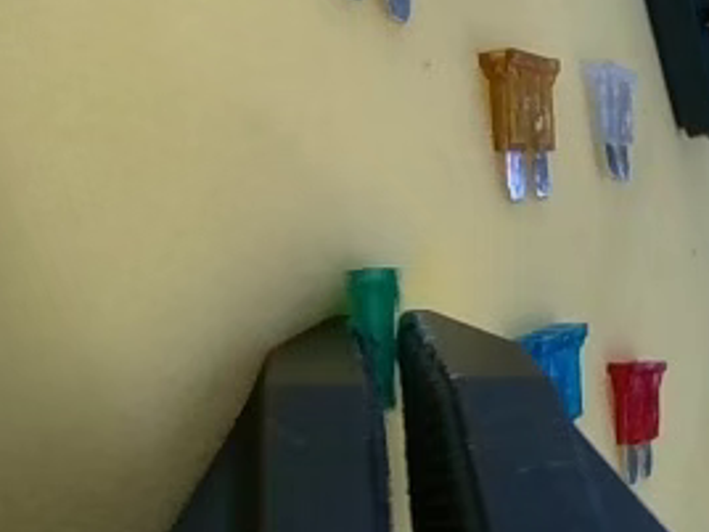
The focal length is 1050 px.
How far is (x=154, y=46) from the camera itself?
0.279 feet

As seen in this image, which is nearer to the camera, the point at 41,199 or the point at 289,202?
the point at 41,199

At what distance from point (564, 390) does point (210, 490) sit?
0.074 meters

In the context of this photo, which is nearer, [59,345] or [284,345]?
[59,345]

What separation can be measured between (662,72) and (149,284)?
0.192m

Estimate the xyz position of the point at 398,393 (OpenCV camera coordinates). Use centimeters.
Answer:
(0.4, 1.2, 10.0)

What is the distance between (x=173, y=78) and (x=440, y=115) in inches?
2.04

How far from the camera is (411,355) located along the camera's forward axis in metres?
0.094

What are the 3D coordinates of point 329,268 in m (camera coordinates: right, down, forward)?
(-0.003, 0.000, 0.103)

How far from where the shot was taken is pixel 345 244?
10.6cm

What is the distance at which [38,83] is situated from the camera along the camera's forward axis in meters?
0.074

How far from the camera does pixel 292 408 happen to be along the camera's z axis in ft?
0.255

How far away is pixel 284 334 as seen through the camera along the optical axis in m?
0.094

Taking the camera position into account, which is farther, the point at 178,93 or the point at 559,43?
the point at 559,43

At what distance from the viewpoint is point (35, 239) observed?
71mm

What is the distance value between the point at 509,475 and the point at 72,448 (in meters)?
0.029

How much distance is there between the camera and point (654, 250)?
21.2cm
